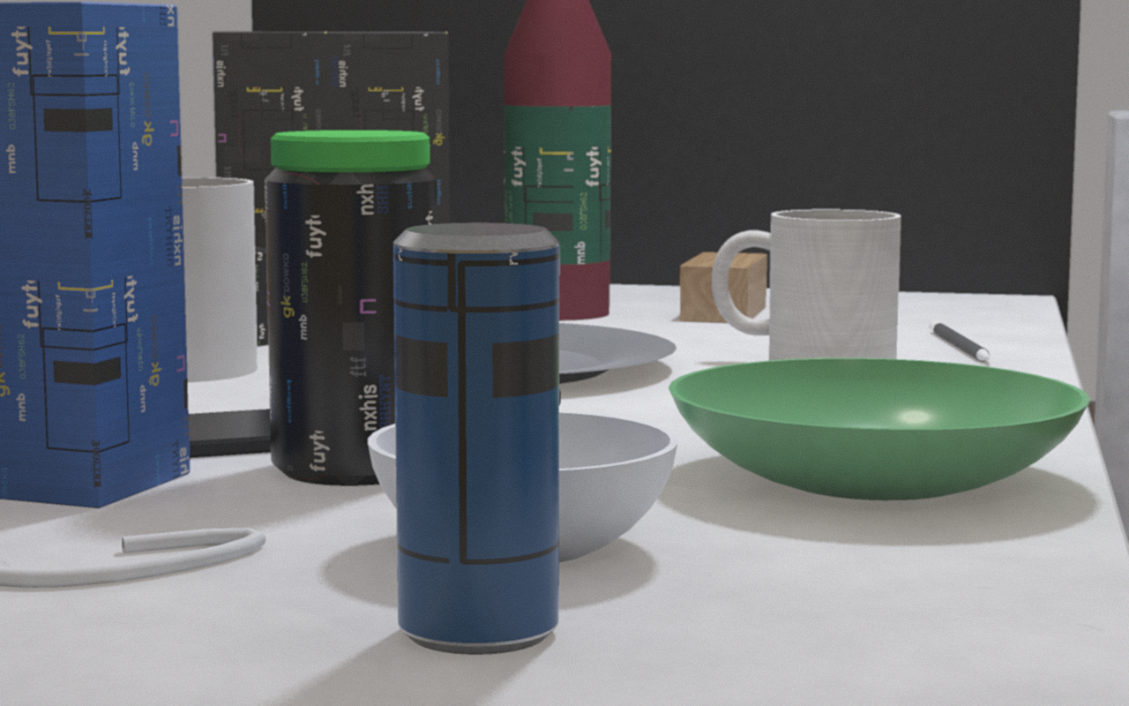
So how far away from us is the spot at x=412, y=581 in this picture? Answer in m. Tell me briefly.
The depth of the spot at x=412, y=581 is 0.635 m.
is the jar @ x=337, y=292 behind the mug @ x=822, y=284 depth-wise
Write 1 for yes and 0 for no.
0
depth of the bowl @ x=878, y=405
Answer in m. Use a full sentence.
Along the camera's viewing axis, the bowl @ x=878, y=405 is 0.959 m out.
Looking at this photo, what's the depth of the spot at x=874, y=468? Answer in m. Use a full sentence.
The image puts the spot at x=874, y=468 at a depth of 0.806 m.
